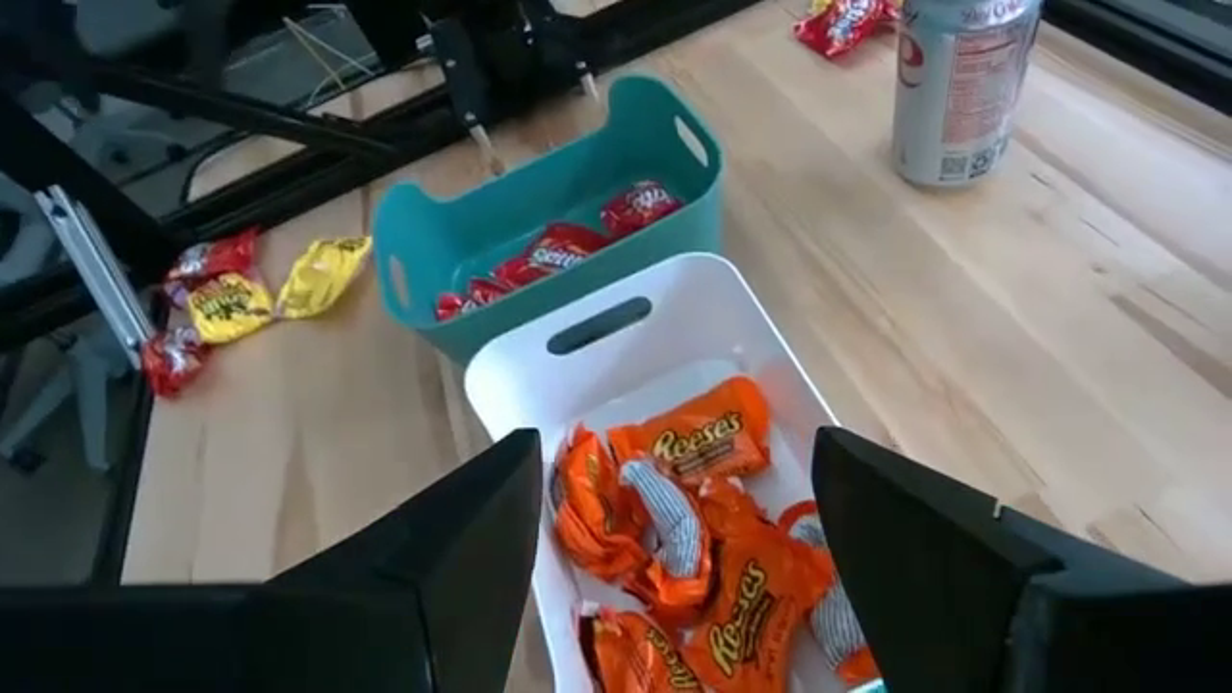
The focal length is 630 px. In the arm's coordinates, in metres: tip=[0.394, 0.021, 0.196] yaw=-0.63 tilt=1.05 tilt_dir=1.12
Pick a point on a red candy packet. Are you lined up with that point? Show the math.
Red candy packet: pixel (643, 203)
Going straight down, the gripper lands at: (784, 662)
Gap right in the image ~ -0.050 m
Gap up in the image ~ 0.275 m
Image right, in the arm's axes = (cos(yaw), sin(yaw)) = (cos(-0.63), sin(-0.63)) = (0.808, -0.589)
Image up, in the arm's axes = (-sin(yaw), cos(yaw)) = (0.589, 0.808)
Move = gap right * image right + gap up * image up = -0.050 * (0.808, -0.589) + 0.275 * (0.589, 0.808) = (0.122, 0.252) m
Goal = tip + move = (0.394, 0.021) + (0.122, 0.252) = (0.516, 0.273) m
Length of the move = sqrt(0.122**2 + 0.252**2) = 0.280 m
Lined up (within 0.02 m)? 0.280 >= 0.02, so no
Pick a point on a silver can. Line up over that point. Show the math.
Silver can: pixel (965, 37)
Going straight down, the gripper lands at: (784, 662)
Gap right in the image ~ 0.134 m
Gap up in the image ~ 0.257 m
Image right, in the arm's axes = (cos(yaw), sin(yaw)) = (cos(-0.63), sin(-0.63)) = (0.808, -0.589)
Image up, in the arm's axes = (-sin(yaw), cos(yaw)) = (0.589, 0.808)
Move = gap right * image right + gap up * image up = 0.134 * (0.808, -0.589) + 0.257 * (0.589, 0.808) = (0.260, 0.129) m
Goal = tip + move = (0.394, 0.021) + (0.260, 0.129) = (0.654, 0.150) m
Length of the move = sqrt(0.260**2 + 0.129**2) = 0.290 m
Lined up already (within 0.02 m)? 0.290 >= 0.02, so no
